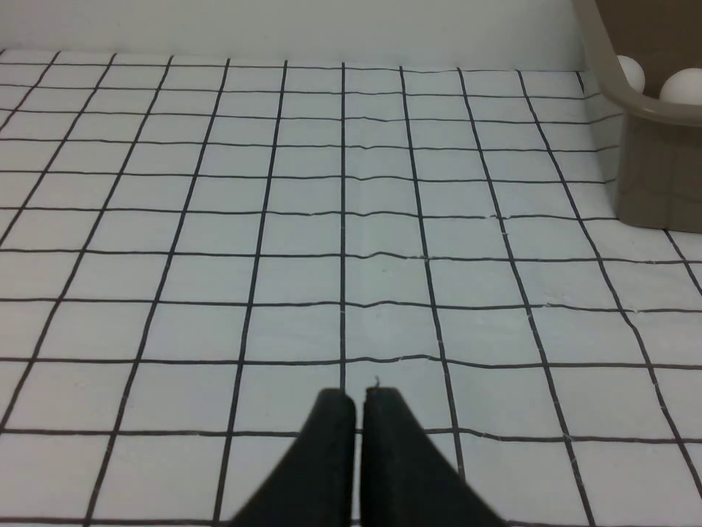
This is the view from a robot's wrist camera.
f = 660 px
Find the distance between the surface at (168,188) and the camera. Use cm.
41.0 centimetres
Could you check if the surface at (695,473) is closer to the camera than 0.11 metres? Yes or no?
no
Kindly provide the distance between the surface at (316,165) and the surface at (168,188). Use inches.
3.8 inches
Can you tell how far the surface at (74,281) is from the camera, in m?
0.343 metres
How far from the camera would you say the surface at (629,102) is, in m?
0.336 metres
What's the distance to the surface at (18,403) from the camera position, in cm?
28.2 centimetres
